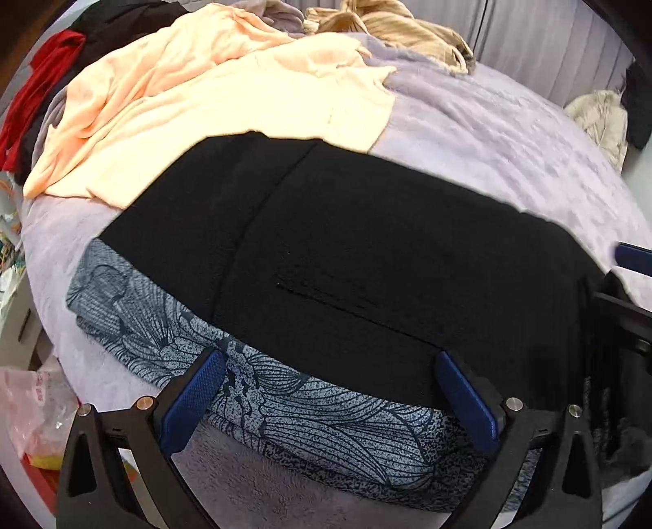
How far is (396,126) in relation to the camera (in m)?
0.220

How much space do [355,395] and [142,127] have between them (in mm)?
380

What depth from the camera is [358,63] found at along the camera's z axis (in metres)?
0.346

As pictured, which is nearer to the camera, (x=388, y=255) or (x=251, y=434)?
(x=251, y=434)

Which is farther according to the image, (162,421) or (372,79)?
(372,79)

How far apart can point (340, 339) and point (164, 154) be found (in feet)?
0.732

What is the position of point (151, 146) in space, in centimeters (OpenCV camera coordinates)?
(-18.1, -13.5, 18.5)

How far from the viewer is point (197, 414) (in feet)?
0.245

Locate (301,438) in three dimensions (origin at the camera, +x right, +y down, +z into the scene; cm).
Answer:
(-1.0, 6.5, 8.6)

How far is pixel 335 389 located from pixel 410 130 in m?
0.247

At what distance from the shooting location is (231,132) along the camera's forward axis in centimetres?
19.6

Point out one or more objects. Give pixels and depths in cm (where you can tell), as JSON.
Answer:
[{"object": "tan ribbed garment", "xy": [407, 28]}, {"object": "blue-grey flower-print garment", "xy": [285, 398], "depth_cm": 9.1}, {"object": "plastic bag", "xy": [37, 403]}, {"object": "peach garment", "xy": [212, 106], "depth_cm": 23.2}]

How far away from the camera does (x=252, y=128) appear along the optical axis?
20.0 centimetres

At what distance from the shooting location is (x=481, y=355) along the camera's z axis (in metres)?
0.091

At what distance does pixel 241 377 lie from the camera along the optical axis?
0.094m

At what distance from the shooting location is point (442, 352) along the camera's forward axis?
0.305 feet

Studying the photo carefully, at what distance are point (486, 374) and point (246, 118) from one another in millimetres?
284

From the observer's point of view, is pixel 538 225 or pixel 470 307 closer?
pixel 470 307
